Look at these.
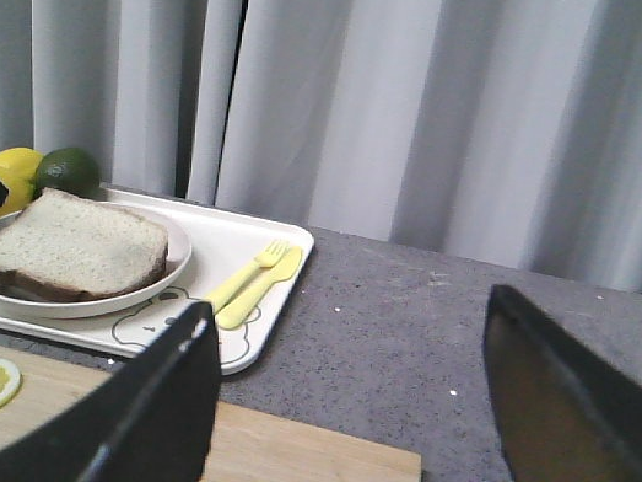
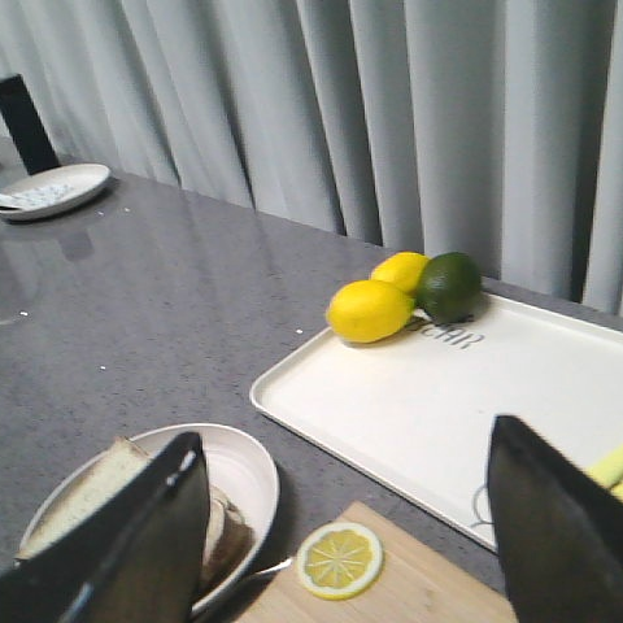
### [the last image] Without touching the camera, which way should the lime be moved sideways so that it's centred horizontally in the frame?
Left.

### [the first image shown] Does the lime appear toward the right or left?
Left.

